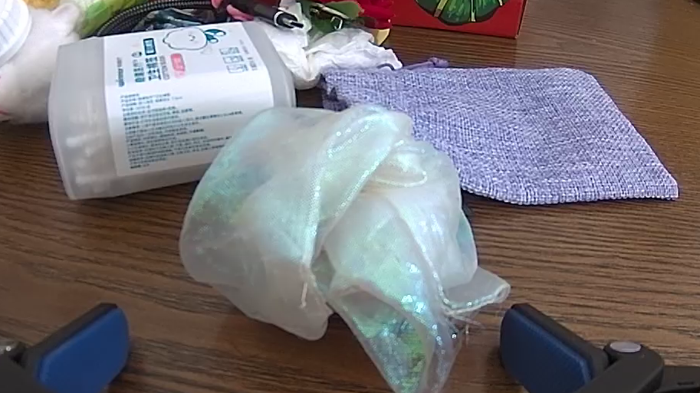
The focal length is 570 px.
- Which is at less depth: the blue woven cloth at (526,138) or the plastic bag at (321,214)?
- the plastic bag
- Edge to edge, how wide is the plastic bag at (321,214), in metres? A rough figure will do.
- 0.06 m
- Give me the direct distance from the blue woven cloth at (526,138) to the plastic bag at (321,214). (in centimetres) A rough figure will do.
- 14 cm
